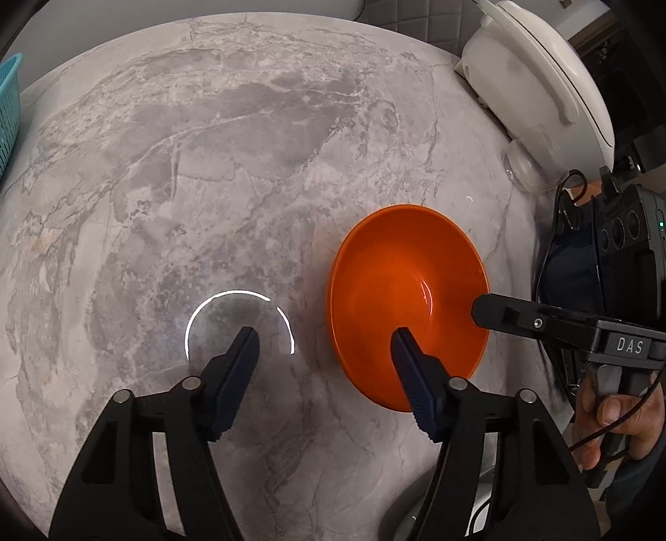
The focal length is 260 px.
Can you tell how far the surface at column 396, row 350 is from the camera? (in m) 0.102
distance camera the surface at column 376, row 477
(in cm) 13.9
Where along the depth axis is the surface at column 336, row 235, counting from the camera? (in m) 0.165
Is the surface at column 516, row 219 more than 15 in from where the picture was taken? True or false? False.
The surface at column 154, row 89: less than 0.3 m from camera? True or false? True.
